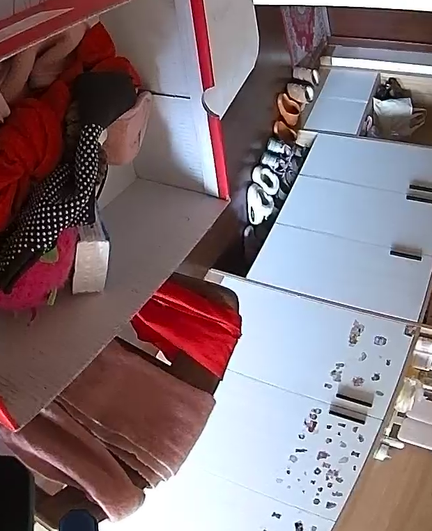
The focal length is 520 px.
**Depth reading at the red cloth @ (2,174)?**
about 273 mm

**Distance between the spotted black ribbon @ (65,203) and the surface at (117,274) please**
about 131 mm

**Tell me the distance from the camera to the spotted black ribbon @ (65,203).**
about 295 mm

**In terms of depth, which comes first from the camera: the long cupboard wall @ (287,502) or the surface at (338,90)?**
the long cupboard wall @ (287,502)

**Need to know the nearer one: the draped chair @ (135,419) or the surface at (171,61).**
the surface at (171,61)

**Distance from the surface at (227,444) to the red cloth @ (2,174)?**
about 1830 mm

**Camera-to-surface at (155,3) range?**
about 372 mm

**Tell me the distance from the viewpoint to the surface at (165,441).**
about 714 mm

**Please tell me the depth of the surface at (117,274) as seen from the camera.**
about 418 mm

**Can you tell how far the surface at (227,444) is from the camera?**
about 1937 mm

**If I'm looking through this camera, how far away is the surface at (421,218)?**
about 2358 mm

